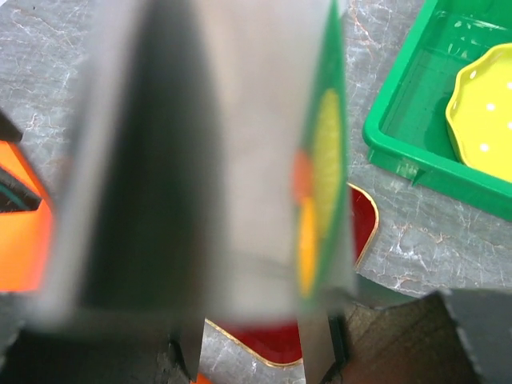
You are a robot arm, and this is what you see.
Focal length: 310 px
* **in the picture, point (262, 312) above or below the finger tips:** Below.
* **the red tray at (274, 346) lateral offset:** Right 19 millimeters.
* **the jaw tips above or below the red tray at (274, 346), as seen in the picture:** Above.
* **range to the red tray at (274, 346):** 260 millimeters.
